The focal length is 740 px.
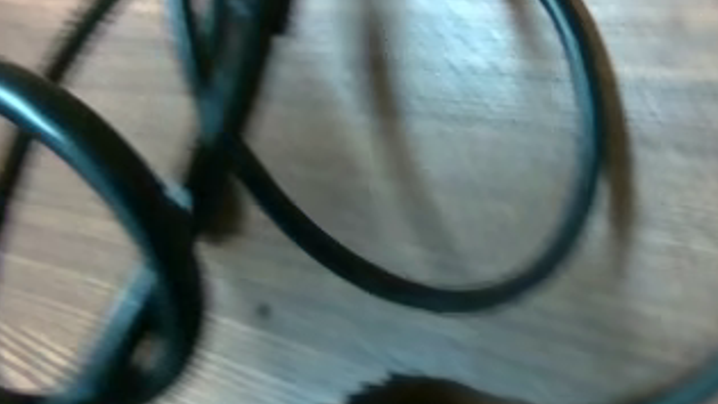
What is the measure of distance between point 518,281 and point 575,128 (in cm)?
3.6

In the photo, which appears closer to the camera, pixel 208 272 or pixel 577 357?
pixel 577 357

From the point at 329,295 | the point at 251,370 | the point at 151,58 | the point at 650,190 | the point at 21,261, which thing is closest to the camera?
the point at 650,190

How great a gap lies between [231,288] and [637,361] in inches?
4.89

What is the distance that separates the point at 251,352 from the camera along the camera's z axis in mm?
223

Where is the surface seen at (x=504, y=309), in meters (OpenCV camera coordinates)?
(0.034, 0.025, 0.168)

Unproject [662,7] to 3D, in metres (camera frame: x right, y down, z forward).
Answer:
(0.060, -0.038, 0.143)

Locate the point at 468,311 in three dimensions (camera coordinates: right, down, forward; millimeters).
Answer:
(26, 26, 173)

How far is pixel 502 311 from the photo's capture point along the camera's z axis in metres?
0.168

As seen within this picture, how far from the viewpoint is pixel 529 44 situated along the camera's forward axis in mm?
162

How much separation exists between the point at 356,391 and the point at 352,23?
0.096 m

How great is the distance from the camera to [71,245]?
0.922 feet

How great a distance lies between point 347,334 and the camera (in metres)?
0.198

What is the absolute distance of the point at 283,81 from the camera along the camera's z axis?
210 millimetres

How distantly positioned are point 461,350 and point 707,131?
75 millimetres

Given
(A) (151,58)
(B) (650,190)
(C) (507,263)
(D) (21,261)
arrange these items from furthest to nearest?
(D) (21,261), (A) (151,58), (C) (507,263), (B) (650,190)

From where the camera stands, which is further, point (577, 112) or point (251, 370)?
point (251, 370)

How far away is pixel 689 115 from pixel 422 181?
65mm

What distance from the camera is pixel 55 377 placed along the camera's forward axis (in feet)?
0.969

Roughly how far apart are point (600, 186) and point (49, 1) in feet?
0.713

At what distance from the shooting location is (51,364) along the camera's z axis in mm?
296

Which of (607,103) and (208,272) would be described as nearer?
(607,103)

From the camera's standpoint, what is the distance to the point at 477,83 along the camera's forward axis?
0.170 meters
